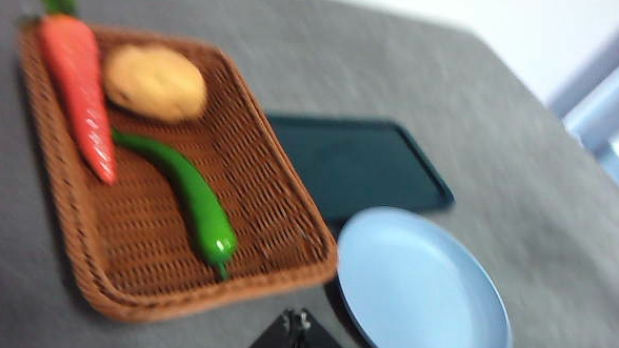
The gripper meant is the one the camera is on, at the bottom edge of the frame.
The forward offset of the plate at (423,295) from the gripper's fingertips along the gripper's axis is 33.0cm.
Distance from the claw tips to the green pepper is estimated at 28.9cm.
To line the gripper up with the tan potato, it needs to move 12.3cm to the left.
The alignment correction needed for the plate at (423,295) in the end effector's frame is 12.9cm to the right and 16.5cm down.
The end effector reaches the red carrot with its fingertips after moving 17.0cm to the left, 5.2cm up and 28.6cm forward.
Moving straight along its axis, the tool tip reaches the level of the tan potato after 32.7cm.
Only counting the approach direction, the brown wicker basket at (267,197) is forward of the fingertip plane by 30.9cm.
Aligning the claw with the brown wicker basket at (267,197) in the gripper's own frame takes 2.7cm to the left and 5.3cm down.
